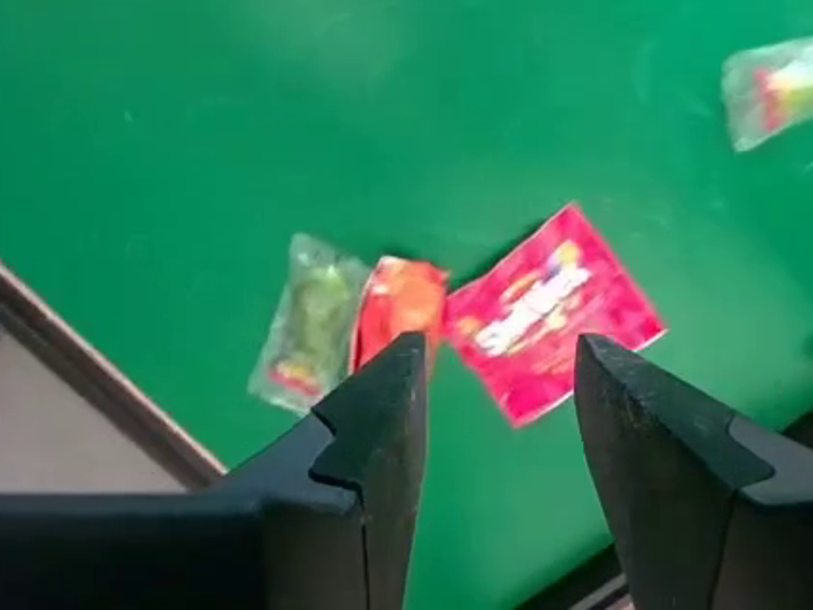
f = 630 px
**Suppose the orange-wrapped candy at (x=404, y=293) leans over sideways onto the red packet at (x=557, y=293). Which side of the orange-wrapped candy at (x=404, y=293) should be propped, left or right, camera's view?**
Right.

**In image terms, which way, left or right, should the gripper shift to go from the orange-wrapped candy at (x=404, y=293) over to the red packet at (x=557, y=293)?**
Right.

